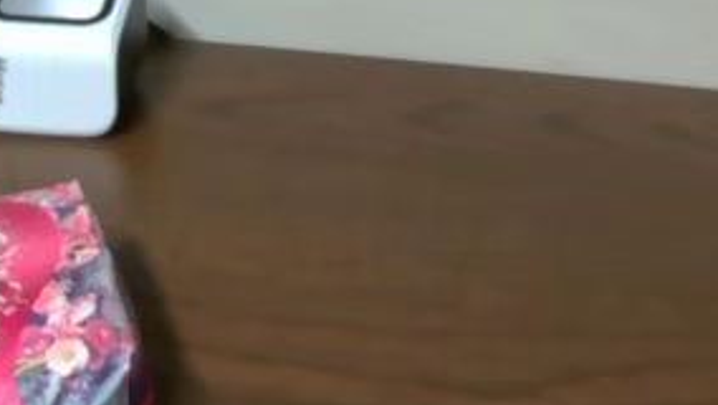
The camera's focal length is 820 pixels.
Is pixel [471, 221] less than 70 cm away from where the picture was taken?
Yes
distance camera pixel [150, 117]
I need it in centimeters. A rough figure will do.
51 cm
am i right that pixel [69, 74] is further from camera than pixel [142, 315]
Yes
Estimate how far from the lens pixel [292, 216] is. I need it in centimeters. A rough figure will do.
43 cm
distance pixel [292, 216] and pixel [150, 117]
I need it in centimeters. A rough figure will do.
14 cm
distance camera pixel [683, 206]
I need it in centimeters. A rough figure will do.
47 cm
